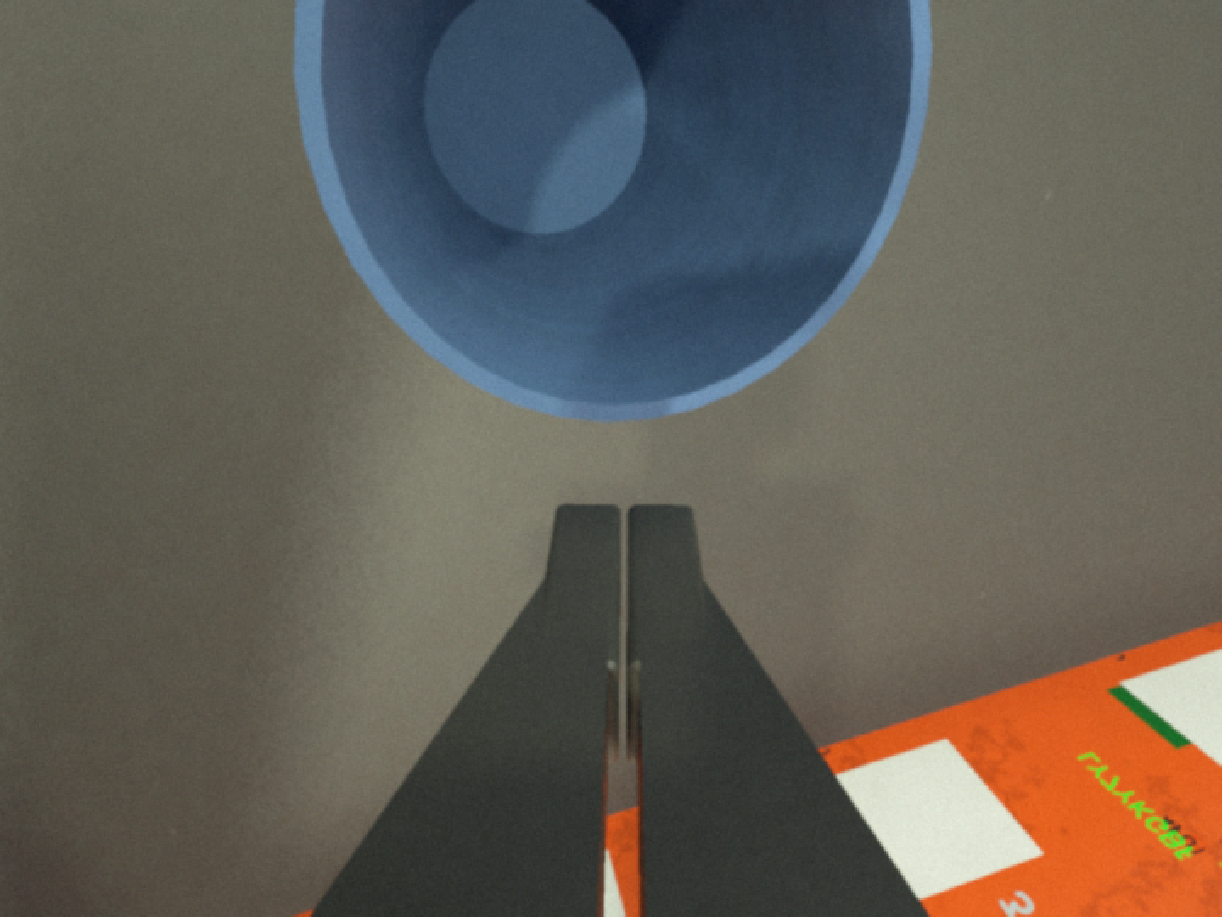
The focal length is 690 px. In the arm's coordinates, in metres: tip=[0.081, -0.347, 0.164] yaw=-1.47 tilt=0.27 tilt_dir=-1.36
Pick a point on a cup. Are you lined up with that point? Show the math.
Cup: pixel (611, 180)
Where the gripper would land: (516, 324)
Offset right in the image ~ 0.028 m
Offset up in the image ~ 0.038 m
Image right, in the arm's axes = (cos(yaw), sin(yaw)) = (cos(-1.47), sin(-1.47)) = (0.101, -0.995)
Image up, in the arm's axes = (-sin(yaw), cos(yaw)) = (0.995, 0.101)
Move = offset right * image right + offset up * image up = 0.028 * (0.101, -0.995) + 0.038 * (0.995, 0.101) = (0.041, -0.024) m
New position = tip + move = (0.081, -0.347) + (0.041, -0.024) = (0.122, -0.371) m
Length of the move = sqrt(0.041**2 + (-0.024)**2) = 0.048 m
Lined up (within 0.02 m)? 0.048 >= 0.02, so no
